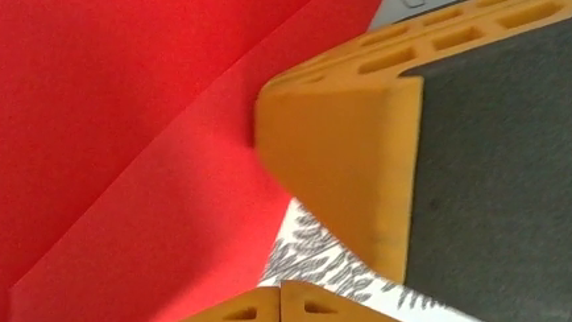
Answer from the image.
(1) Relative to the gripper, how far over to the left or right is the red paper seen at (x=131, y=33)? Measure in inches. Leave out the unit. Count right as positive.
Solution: -1.0
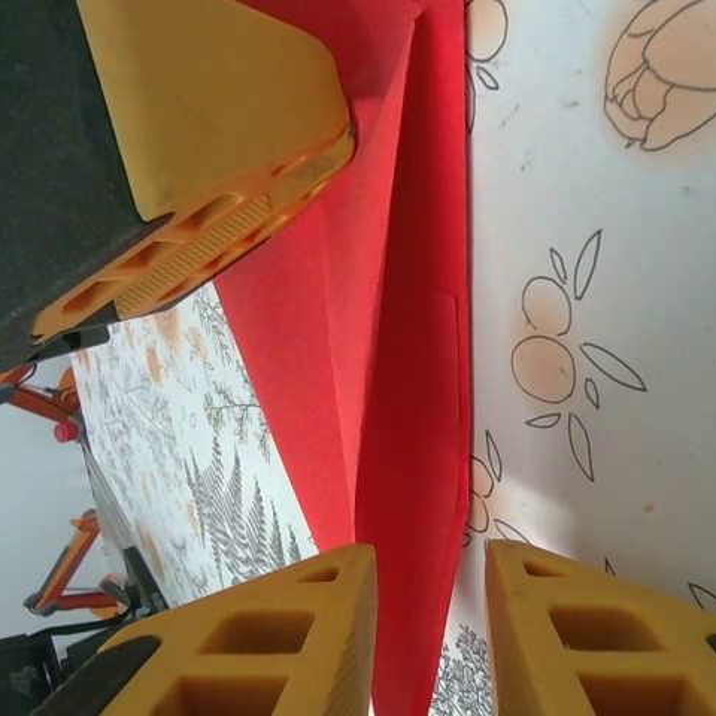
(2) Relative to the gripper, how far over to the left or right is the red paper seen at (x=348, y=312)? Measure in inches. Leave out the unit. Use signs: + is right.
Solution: -0.7
